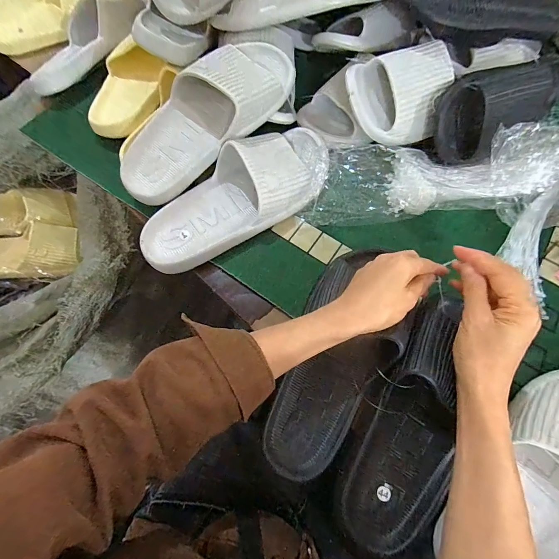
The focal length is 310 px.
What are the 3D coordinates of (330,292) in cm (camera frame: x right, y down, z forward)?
(5.8, 1.5, 35.0)

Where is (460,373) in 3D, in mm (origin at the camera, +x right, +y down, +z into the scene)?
(166, 86, 283)

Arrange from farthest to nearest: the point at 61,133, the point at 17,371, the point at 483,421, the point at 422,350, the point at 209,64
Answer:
1. the point at 61,133
2. the point at 17,371
3. the point at 209,64
4. the point at 422,350
5. the point at 483,421

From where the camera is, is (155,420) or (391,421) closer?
(155,420)

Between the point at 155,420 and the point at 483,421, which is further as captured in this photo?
the point at 483,421

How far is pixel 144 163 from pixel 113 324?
0.369 m

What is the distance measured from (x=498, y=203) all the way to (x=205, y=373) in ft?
1.367

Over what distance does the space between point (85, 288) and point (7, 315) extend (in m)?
0.107

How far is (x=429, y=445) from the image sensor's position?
31.3 centimetres

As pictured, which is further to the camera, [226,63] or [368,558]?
[226,63]

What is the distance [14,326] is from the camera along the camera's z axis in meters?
0.468

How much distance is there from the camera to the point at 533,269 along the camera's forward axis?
14.76 inches

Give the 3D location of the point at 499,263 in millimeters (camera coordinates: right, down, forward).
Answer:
(199, -15, 279)

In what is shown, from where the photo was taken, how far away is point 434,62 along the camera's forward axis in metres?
0.392

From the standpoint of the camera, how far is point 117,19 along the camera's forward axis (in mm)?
549

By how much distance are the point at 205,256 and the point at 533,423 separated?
39.3cm

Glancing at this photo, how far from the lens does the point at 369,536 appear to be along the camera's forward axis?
0.288 m

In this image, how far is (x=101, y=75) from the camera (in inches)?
20.21

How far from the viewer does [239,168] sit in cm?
42.9

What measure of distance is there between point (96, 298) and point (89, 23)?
0.449m

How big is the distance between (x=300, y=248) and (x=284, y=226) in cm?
3.8

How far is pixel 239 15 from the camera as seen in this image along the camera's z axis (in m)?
0.441

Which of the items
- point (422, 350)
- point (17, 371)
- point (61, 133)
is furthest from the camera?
point (61, 133)
